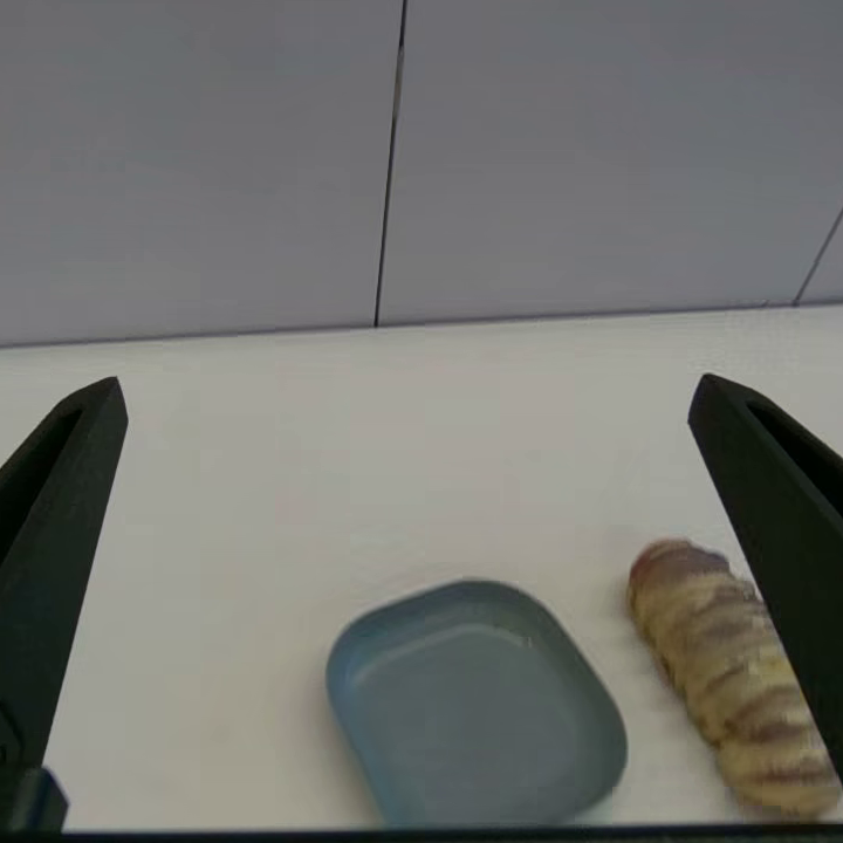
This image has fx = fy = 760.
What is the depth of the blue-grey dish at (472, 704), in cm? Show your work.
Actual size ≈ 12.8 cm
Opposite edges: (361, 766), (585, 662)
Size in the image = √((585 − 361)² + (766 − 662)²) = 247 px
Depth = focal length × actual size ÷ size in the image = 760 × 12.8 ÷ 247 = 39.4 cm
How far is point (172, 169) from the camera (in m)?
0.526
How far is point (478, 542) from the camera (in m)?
0.479
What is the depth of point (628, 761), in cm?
37.9
